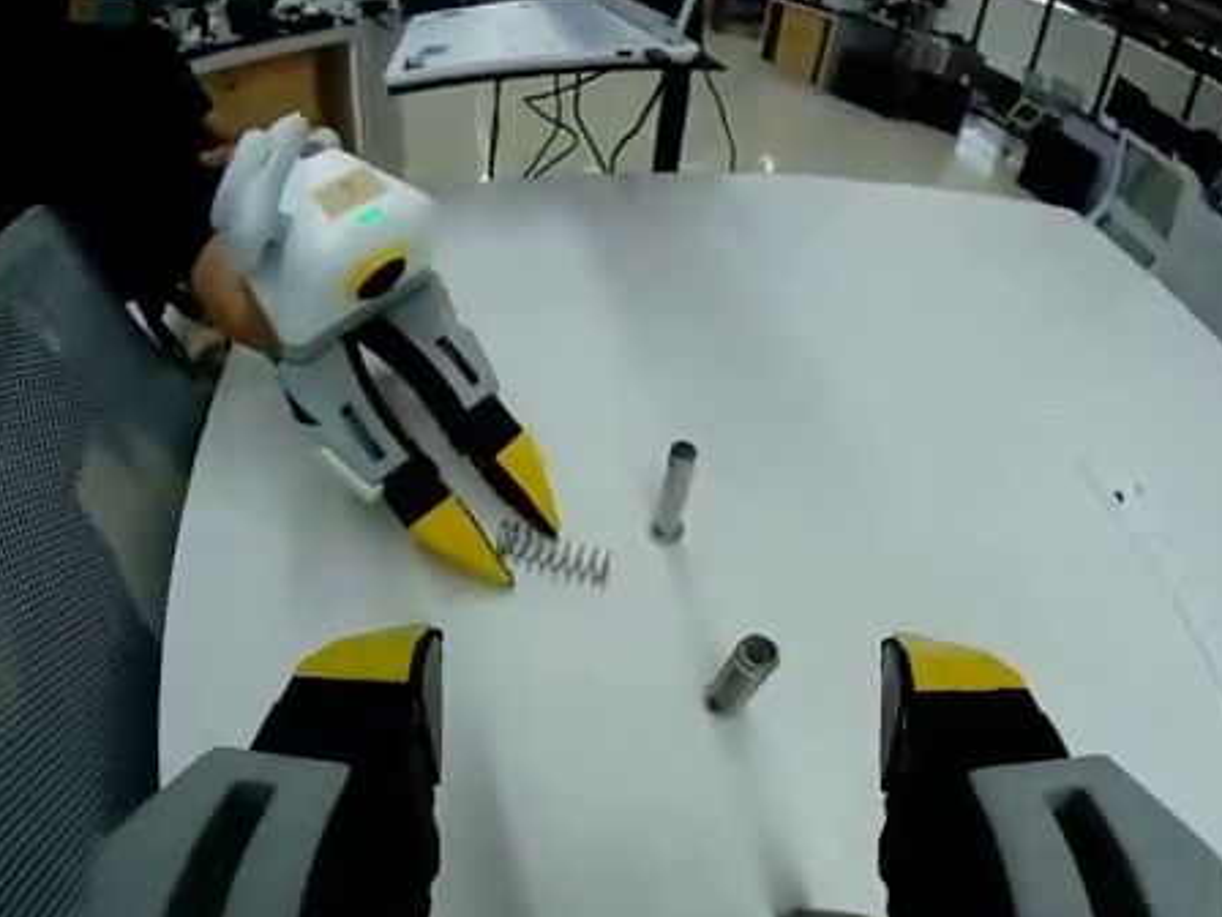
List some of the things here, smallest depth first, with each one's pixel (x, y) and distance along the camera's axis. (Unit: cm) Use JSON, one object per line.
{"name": "metal cylinder", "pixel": [754, 659], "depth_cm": 18.1}
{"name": "metal spring", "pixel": [582, 563], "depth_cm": 25.3}
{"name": "metal cylinder", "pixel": [666, 525], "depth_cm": 26.2}
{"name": "gray mesh chair", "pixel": [1032, 107], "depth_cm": 395.5}

